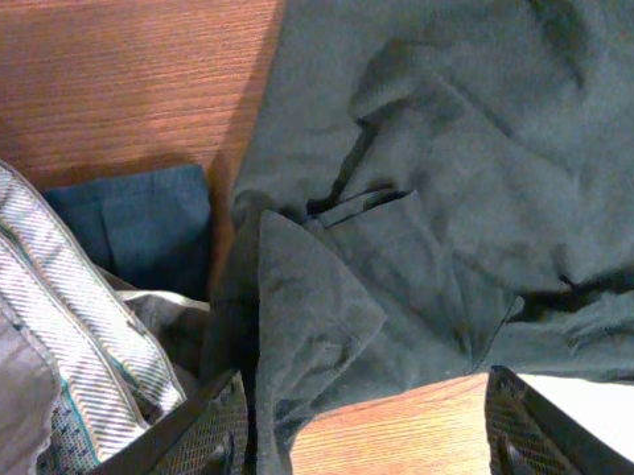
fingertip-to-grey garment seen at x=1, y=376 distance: 17.9 cm
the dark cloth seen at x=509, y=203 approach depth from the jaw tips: 17.0 cm
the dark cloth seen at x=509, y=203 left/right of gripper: right
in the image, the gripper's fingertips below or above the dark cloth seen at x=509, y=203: below
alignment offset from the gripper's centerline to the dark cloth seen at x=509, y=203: right 8.5 cm / down 2.2 cm
